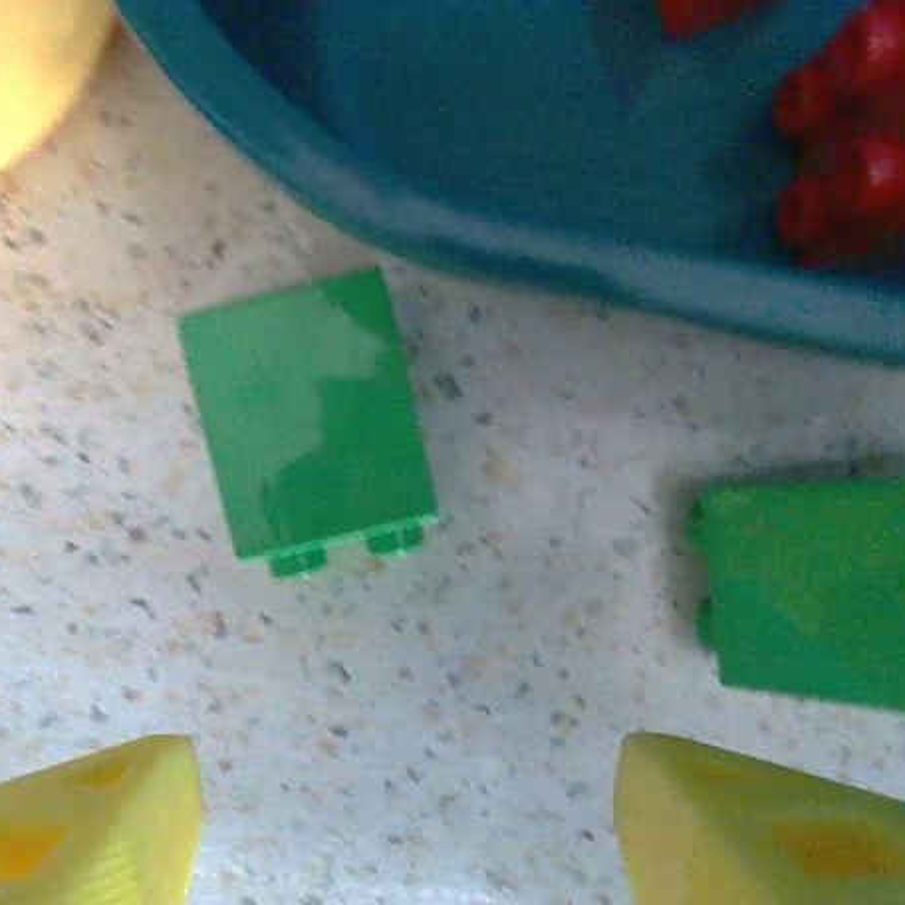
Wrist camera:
Suppose the picture is shown in a mirror. Does the green brick @ column 842, row 584 then appear on the right? Answer: no
Say someone nudges the green brick @ column 842, row 584 straight toward the middle of the picture. Would it slide left or right? Answer: left
If this photo were flipped vertically, which side would the long red lego @ column 904, row 118 be on, right or left? Answer: right
Would the long red lego @ column 904, row 118 be on the right or left hand side of a person facing the camera head-on? Answer: left
